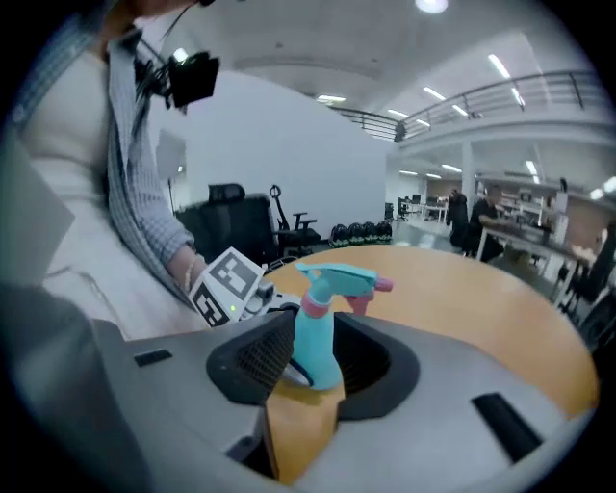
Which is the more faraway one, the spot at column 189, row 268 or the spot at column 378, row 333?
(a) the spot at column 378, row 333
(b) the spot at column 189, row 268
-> b
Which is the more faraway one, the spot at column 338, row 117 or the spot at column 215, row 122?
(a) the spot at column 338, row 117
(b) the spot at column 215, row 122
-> a
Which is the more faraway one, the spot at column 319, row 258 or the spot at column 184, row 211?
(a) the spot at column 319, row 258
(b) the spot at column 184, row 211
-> b
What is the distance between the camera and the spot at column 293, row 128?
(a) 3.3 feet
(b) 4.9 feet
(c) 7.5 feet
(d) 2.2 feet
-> c
